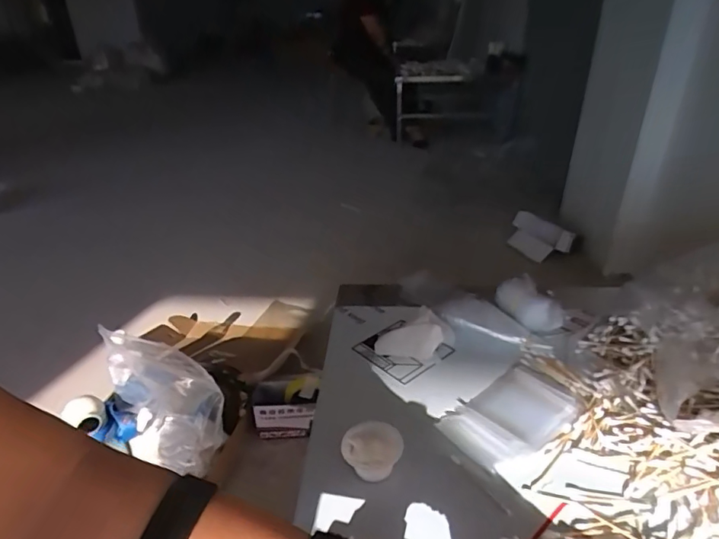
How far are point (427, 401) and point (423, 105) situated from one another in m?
2.459

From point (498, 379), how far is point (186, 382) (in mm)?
523

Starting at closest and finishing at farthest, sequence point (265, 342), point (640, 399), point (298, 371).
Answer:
point (640, 399)
point (298, 371)
point (265, 342)

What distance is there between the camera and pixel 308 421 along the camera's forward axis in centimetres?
100.9

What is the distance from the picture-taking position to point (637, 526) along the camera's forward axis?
0.382 meters

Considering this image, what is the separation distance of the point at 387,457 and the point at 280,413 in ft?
2.107

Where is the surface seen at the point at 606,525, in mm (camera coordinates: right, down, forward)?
(197, 205, 379)

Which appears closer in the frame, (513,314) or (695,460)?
(695,460)

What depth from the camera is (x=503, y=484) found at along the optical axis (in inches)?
16.61

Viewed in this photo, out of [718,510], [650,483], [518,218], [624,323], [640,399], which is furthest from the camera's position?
[518,218]

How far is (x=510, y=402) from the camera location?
1.614 ft

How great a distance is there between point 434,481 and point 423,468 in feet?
0.055

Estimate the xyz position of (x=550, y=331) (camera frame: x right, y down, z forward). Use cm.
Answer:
(23.8, 7.8, 59.3)

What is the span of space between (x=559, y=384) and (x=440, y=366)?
130 millimetres

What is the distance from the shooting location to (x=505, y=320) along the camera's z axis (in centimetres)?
60.0

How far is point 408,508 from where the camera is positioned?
15.83 inches

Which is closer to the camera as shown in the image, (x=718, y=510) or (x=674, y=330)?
(x=718, y=510)

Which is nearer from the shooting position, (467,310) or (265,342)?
(467,310)

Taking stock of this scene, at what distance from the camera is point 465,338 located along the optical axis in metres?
0.598

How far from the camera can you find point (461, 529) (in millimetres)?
388

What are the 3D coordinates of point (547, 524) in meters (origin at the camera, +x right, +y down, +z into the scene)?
(0.152, 0.207, 0.385)

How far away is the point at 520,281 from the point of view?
2.152ft

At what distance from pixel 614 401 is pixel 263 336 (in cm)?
103.9
